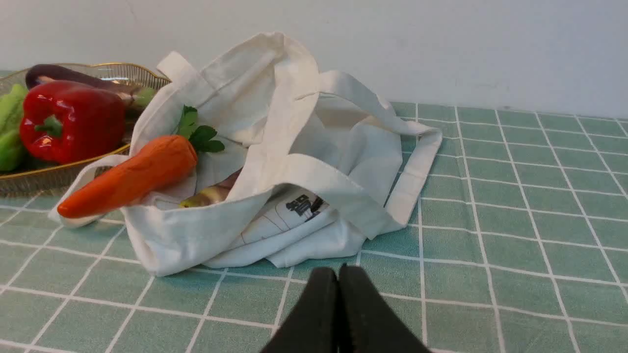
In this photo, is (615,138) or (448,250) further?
(615,138)

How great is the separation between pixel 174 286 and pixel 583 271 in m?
0.305

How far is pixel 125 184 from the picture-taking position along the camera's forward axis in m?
0.311

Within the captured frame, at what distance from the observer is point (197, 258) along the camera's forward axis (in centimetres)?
29.7

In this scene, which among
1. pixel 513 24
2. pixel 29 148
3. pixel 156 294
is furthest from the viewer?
pixel 513 24

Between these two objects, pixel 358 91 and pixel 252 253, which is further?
pixel 358 91

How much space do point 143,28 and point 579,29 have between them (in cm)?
51.1

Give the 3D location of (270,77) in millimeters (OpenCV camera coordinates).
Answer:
(-42, -100, 431)

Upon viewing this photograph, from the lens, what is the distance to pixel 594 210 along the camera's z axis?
1.327 ft

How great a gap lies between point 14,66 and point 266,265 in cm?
51.4

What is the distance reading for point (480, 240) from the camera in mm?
365

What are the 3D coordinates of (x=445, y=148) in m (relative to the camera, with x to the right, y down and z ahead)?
(0.144, -0.036, 0.486)

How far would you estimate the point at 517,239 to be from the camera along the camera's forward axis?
36.8 centimetres

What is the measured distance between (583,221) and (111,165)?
39.7 cm

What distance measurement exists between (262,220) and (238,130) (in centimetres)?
15.1

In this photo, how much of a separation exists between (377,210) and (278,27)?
0.303m

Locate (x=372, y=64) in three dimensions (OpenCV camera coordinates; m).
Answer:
(0.073, -0.144, 0.552)

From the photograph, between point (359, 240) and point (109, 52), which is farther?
point (109, 52)

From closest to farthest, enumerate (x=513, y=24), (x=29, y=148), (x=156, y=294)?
(x=156, y=294) → (x=29, y=148) → (x=513, y=24)

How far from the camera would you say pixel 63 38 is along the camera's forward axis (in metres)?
0.575

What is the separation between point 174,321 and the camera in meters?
0.290

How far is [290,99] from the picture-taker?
39.1 centimetres

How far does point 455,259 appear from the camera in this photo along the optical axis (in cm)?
34.6
